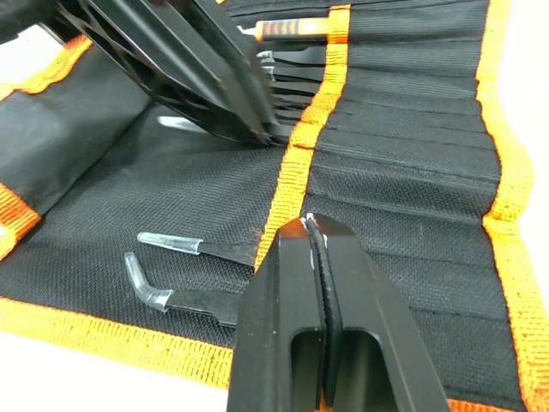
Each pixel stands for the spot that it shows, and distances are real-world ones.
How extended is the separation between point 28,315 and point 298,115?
0.364 ft

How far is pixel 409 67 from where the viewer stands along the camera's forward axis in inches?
5.74

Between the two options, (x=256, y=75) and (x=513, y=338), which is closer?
(x=513, y=338)

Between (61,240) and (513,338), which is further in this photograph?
(61,240)

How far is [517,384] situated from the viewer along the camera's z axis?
0.239ft

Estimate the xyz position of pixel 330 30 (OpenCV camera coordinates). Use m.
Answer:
(0.026, -0.081, 0.159)

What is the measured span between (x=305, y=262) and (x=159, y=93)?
0.261ft

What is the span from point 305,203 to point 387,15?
0.108m

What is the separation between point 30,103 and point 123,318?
0.104 meters

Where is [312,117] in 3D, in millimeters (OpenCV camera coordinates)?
(14, -33, 132)

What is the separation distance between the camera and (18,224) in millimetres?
111

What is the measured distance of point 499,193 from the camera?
0.097 m

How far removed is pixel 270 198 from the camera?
0.109 meters

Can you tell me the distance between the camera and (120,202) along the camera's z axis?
0.434 ft

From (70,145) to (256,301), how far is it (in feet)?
0.356

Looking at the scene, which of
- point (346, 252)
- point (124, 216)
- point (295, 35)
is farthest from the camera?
point (295, 35)

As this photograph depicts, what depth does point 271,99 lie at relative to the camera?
12.0 cm

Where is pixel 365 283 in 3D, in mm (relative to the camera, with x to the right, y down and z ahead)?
(17, 15, 64)

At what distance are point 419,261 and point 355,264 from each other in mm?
40

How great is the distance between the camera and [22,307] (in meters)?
0.098

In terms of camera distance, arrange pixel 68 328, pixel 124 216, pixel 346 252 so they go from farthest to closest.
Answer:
1. pixel 124 216
2. pixel 68 328
3. pixel 346 252

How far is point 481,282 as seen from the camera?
0.288 feet
